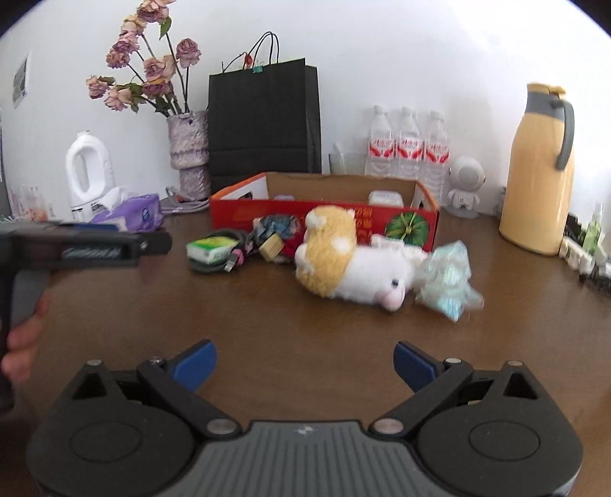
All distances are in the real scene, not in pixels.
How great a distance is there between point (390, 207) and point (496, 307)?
0.175 m

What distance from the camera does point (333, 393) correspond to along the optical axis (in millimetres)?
186

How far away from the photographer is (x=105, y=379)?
66 mm

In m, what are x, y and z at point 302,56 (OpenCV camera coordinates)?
(-0.010, -0.520, 0.528)

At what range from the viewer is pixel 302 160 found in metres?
0.552

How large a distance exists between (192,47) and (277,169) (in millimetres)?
359

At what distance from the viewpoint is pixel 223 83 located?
0.521m

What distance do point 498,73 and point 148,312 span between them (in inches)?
31.42

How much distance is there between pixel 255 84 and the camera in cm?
50.7

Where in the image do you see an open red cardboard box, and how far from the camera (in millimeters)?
(237, 218), 395 millimeters

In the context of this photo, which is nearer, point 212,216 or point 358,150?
point 212,216

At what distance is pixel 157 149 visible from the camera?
755 millimetres

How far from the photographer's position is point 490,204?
0.569 metres

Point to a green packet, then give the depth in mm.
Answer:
[210,247], 341 mm

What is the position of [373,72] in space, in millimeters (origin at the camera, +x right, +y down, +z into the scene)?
(150, -456, 509)

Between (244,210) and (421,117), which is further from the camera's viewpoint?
(421,117)

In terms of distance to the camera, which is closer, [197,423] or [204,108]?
[197,423]

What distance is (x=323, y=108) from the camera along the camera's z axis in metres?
0.584

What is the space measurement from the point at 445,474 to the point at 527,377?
53 millimetres

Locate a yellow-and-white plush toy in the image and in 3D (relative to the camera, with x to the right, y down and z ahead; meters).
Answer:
[344, 264], at (0.034, -0.010, 0.258)
